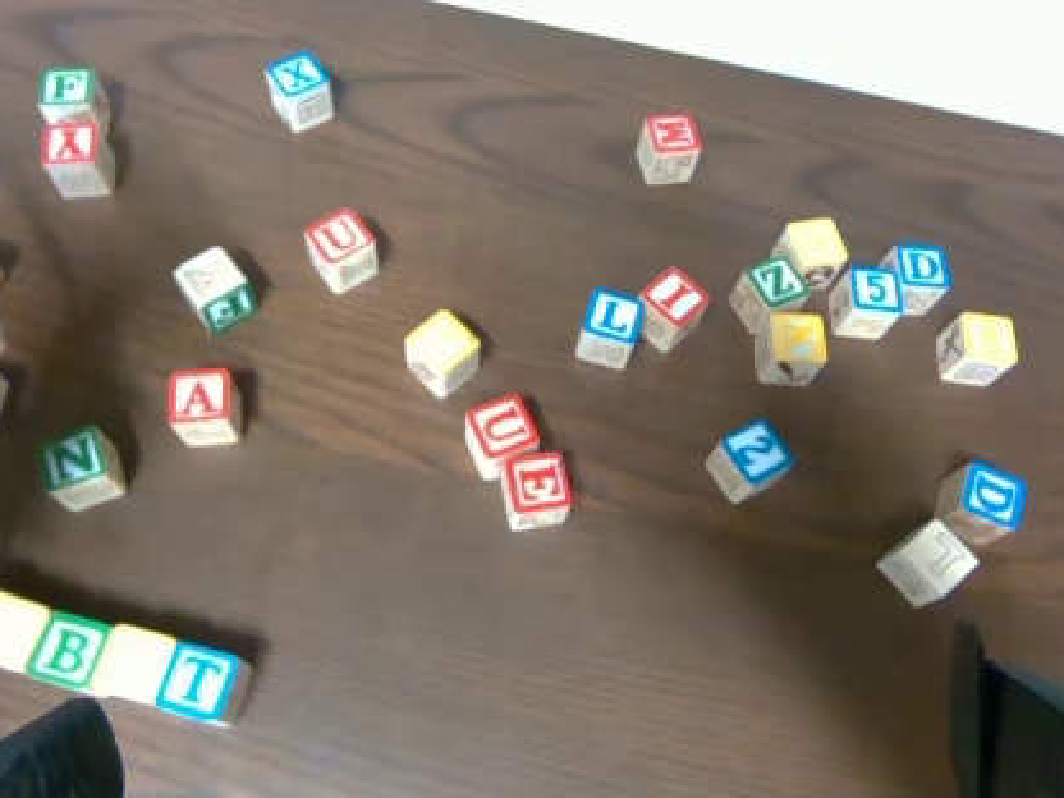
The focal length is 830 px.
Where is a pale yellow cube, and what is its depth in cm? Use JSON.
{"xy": [8, 625], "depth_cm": 37.5}
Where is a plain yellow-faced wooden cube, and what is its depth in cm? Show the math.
Location: (134, 661)
Endpoints: (123, 697), (145, 629)
Size in pixels = sqrt((145 - 123)^2 + (697 - 629)^2) = 71 px
Real size ≈ 3.1 cm
Depth = focal length * real size / size in pixels = 830 * 3.1 / 71 = 36.2 cm
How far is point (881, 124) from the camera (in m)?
0.577
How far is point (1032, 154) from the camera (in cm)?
57.8
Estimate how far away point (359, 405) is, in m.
0.464
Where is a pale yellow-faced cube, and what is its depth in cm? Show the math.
Location: (975, 346)
Endpoints: (977, 313), (977, 384)
Size in pixels = 384 - 313 = 71 px
Real size ≈ 4.2 cm
Depth = focal length * real size / size in pixels = 830 * 4.2 / 71 = 49.1 cm
